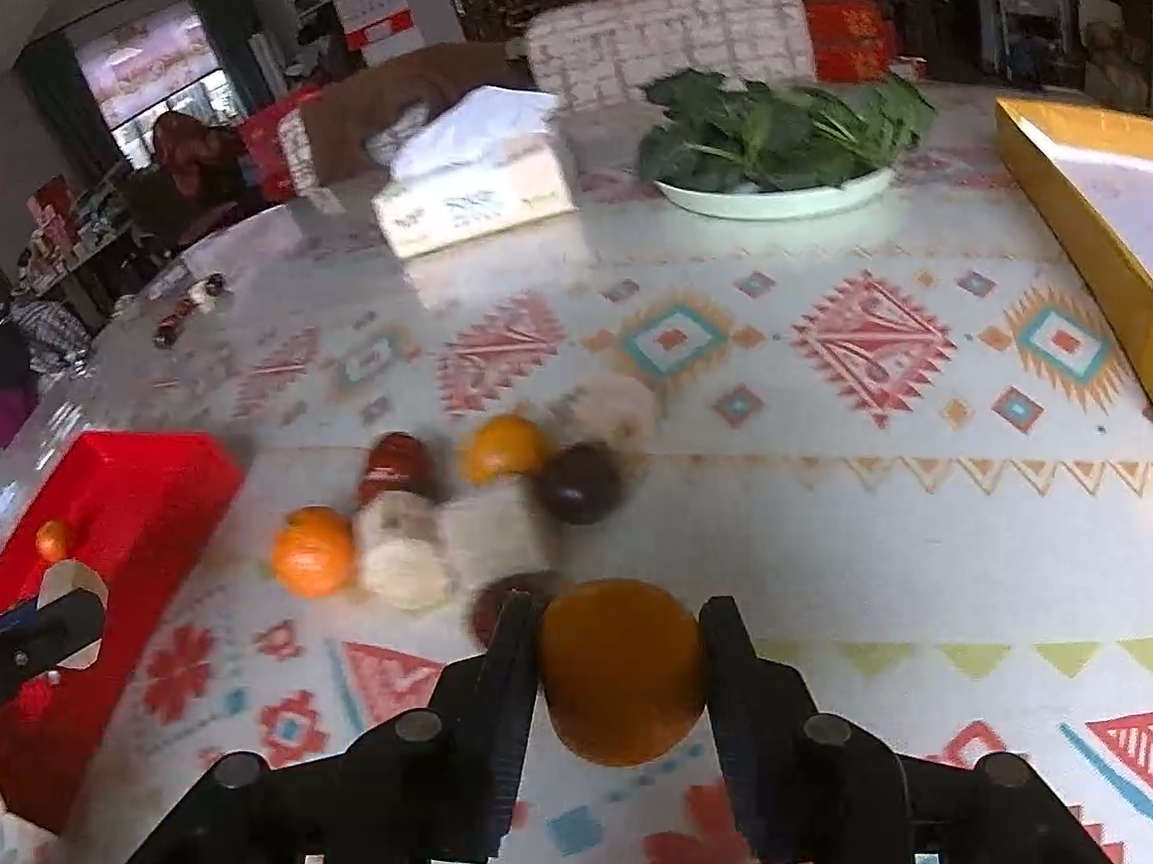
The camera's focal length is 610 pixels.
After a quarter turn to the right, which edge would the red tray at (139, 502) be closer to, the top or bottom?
Top
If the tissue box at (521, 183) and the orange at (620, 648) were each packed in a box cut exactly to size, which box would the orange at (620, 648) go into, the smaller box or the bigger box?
The smaller box
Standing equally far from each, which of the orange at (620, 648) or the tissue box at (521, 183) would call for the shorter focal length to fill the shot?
The tissue box
